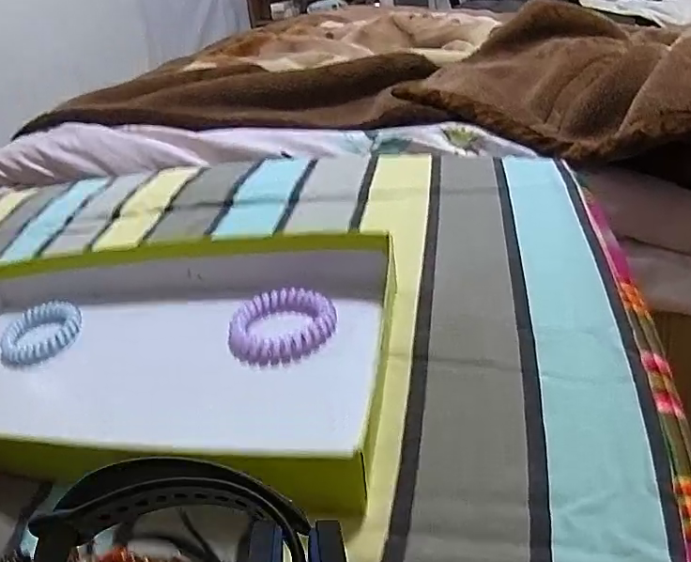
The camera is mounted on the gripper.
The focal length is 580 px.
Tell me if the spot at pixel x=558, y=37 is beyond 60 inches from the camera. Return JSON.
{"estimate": false}
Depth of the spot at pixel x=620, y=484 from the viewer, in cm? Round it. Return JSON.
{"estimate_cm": 19}
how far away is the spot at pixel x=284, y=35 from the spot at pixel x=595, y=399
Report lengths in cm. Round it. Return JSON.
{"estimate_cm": 111}
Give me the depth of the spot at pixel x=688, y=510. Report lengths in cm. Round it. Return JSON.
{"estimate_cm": 18}
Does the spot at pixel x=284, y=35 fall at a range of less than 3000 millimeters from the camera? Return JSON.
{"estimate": true}
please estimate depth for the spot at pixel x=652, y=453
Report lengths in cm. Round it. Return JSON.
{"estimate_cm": 20}
